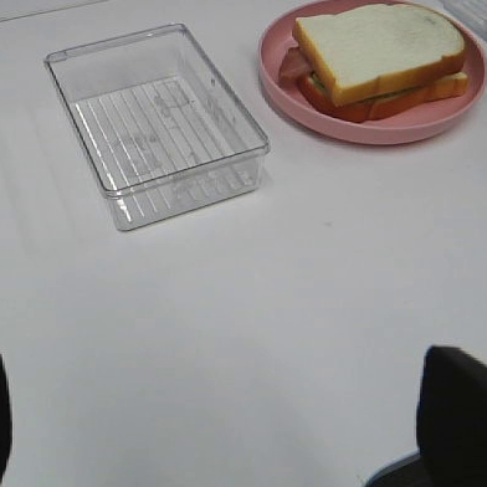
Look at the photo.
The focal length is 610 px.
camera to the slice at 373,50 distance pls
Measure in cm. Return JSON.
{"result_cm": 54.3}
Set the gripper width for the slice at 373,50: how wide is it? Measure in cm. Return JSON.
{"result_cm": 13.9}
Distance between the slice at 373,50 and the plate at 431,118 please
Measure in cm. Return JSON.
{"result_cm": 8.0}
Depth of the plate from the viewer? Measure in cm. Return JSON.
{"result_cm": 54.8}
